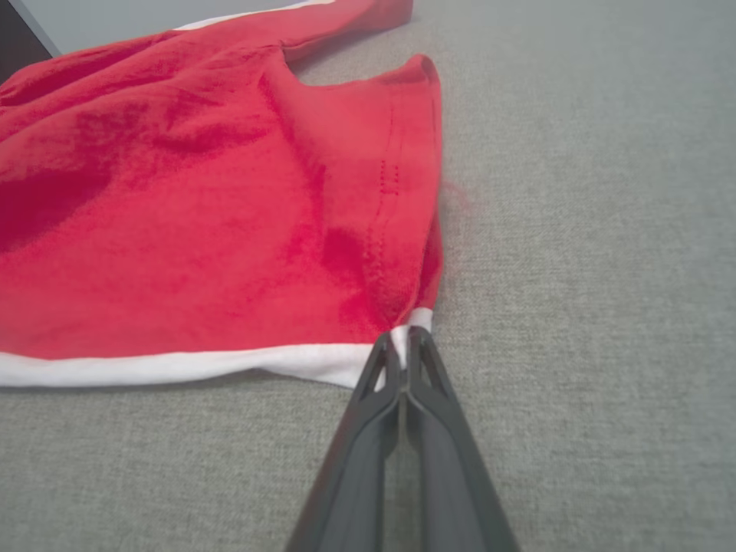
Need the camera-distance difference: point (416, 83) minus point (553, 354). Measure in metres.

0.076

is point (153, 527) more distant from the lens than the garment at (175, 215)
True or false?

False

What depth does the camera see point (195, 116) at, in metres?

0.184

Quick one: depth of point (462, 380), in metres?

0.089

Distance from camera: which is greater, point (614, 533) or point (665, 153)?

point (665, 153)

